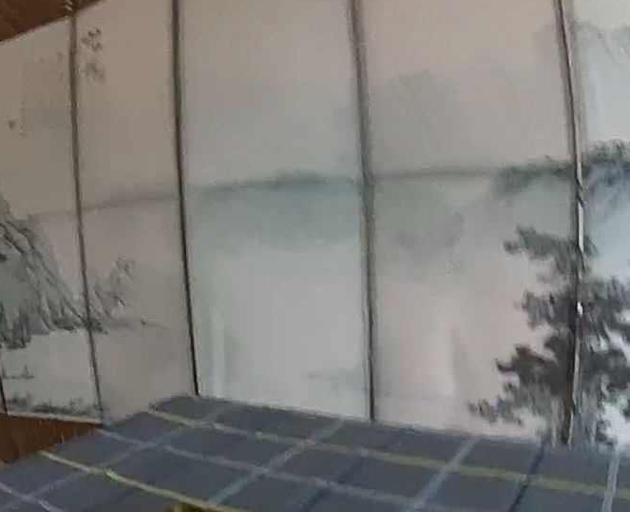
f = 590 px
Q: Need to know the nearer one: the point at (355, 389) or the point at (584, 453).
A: the point at (584, 453)
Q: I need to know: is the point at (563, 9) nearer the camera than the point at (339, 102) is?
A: yep
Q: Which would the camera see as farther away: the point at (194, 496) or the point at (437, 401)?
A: the point at (437, 401)
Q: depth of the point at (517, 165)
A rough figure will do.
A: 118 cm
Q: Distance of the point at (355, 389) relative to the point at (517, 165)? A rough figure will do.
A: 67 cm
